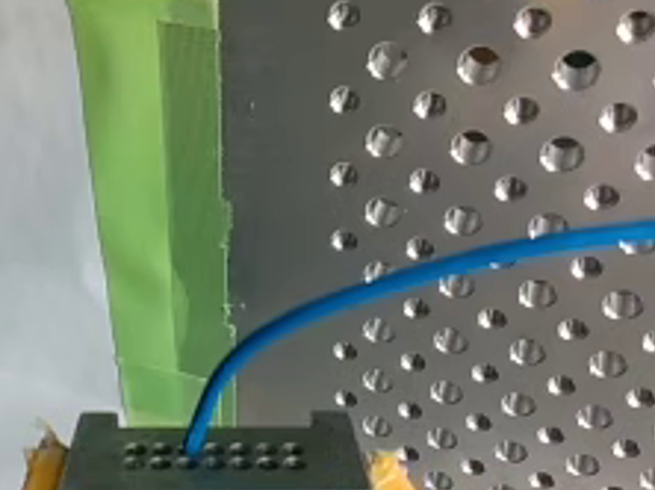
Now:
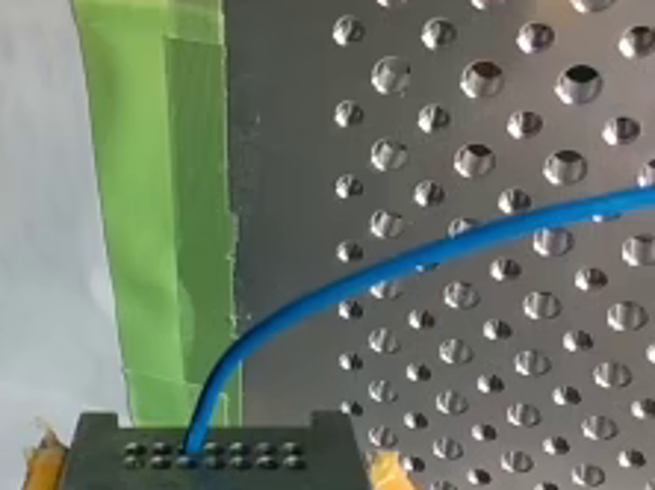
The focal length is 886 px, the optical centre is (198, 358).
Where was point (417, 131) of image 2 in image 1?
[413, 117]
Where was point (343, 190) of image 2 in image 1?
[338, 178]
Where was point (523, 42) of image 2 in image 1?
[520, 28]
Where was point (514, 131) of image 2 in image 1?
[511, 117]
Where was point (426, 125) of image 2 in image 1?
[422, 111]
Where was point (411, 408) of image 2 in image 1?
[405, 398]
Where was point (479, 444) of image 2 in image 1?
[473, 434]
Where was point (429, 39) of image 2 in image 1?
[425, 25]
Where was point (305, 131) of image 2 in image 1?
[300, 118]
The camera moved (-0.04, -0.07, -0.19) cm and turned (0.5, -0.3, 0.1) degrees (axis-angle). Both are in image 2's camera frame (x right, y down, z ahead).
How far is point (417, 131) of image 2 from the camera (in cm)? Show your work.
Match in image 1: (413, 117)
Lens distortion: small
With the camera's turn undone = (413, 117) rotated by (-0.5, 0.3, -0.1) degrees = (417, 125)
Parallax in y = 125 - 131 = -6 px, too small to triangulate
Depth by eye ~ 21.4 cm
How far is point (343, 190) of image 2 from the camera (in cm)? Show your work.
Match in image 1: (338, 178)
Lens distortion: small
With the camera's turn undone = (338, 178) rotated by (-0.5, 0.3, -0.1) degrees = (342, 186)
Parallax in y = 186 - 190 = -4 px, too small to triangulate
Depth by eye ~ 23.4 cm
